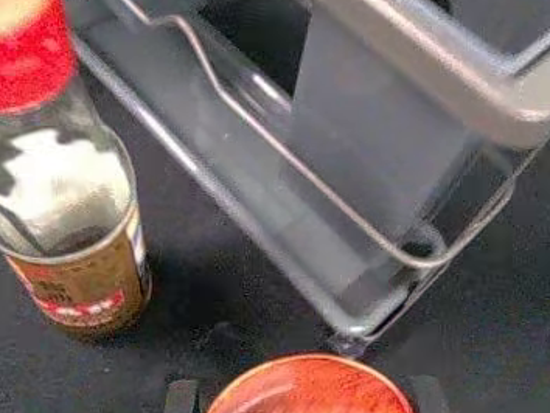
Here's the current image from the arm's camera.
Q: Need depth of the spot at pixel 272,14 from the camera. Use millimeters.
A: roughly 353 mm
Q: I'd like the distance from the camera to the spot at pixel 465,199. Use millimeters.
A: roughly 318 mm
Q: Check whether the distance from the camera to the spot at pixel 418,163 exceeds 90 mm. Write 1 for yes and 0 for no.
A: 1
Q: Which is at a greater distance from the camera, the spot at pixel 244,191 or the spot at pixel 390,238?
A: the spot at pixel 244,191
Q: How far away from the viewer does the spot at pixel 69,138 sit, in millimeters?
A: roughly 153 mm
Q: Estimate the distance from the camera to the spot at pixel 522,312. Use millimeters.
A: roughly 291 mm
